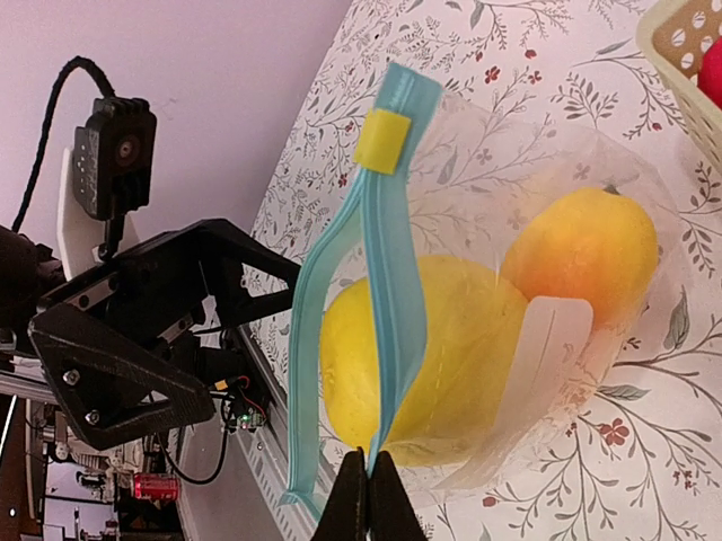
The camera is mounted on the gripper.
Could you figure out which of the spot at pixel column 659, row 152 and the spot at pixel column 117, row 152 is farther away?
The spot at pixel column 659, row 152
Work out how far the spot at pixel column 117, row 152 is from the spot at pixel column 659, row 152. Answer in m. Roughly is fine.
0.28 meters
From where the camera is, is the spot at pixel column 438, row 211 the more distant one compared to the spot at pixel column 137, row 108?
Yes
Does the spot at pixel column 232, row 59 lie beyond 0.29 meters of the camera?
Yes
checking depth order, the spot at pixel column 332, row 468 or the spot at pixel column 571, row 90 nearer the camera?
The spot at pixel column 571, row 90
